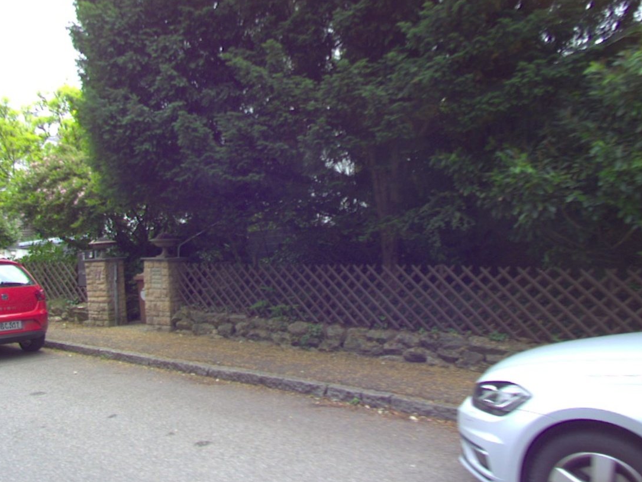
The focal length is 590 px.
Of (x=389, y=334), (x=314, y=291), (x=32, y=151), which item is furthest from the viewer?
(x=32, y=151)

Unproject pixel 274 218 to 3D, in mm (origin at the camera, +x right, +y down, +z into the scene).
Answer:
(-648, -301, 8186)

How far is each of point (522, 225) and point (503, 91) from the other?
1.61m

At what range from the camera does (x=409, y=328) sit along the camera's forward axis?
23.7ft

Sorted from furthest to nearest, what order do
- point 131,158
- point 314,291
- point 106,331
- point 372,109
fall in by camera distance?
point 106,331
point 314,291
point 131,158
point 372,109

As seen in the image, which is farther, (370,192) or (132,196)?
(132,196)

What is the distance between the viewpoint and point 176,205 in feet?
31.9

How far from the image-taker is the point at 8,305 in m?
7.70

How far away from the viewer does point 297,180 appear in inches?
308

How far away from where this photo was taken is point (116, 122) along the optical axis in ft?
25.6

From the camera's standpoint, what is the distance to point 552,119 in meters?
6.12

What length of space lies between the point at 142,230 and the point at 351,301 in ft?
28.4

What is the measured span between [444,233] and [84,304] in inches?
274

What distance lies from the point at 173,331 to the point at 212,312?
860mm

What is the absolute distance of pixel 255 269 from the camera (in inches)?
333

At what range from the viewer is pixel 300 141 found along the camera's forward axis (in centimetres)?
723

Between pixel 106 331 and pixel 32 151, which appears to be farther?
pixel 32 151

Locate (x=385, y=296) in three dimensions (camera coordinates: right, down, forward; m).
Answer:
(0.82, 0.71, 7.85)

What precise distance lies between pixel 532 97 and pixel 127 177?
5.43 meters

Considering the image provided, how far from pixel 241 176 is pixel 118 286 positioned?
440cm

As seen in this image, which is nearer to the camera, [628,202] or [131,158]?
[628,202]

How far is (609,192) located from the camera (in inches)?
228

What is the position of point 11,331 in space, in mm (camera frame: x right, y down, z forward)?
(-4218, 1205, 7641)
